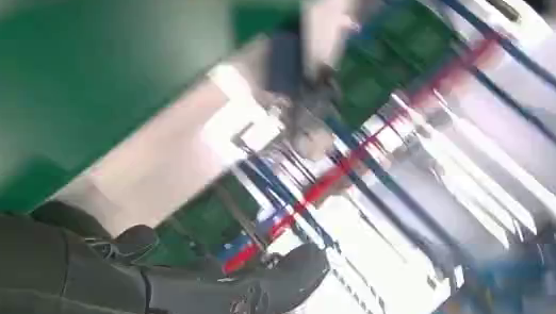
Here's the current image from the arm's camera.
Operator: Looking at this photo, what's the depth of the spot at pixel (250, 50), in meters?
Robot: Around 0.840 m.
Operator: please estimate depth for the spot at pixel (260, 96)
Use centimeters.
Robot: Depth: 108.0 cm.
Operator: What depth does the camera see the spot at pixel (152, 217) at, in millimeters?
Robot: 1177 mm, roughly.
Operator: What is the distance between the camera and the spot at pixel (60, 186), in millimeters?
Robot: Around 663 mm.
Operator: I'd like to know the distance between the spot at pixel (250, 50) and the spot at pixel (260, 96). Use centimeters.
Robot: I get 24.6 cm.
